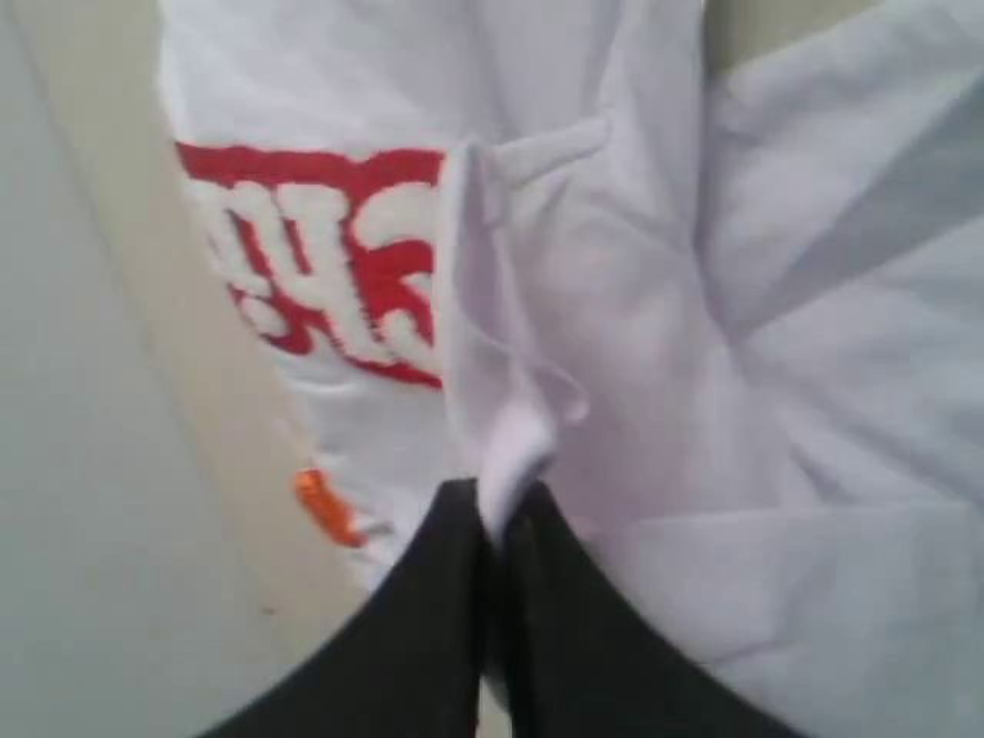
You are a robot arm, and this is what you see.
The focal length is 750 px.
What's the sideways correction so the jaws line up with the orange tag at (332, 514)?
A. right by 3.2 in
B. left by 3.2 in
B. left by 3.2 in
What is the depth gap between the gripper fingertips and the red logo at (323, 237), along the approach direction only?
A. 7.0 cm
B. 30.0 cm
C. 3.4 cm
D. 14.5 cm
D. 14.5 cm
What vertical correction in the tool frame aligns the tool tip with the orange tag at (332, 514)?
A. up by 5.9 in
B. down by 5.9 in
B. down by 5.9 in
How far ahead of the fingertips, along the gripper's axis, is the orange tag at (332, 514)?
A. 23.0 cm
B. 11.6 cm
A. 23.0 cm
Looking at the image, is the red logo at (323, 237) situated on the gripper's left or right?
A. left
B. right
A. left
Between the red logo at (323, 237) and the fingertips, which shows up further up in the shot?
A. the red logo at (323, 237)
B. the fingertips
A. the red logo at (323, 237)
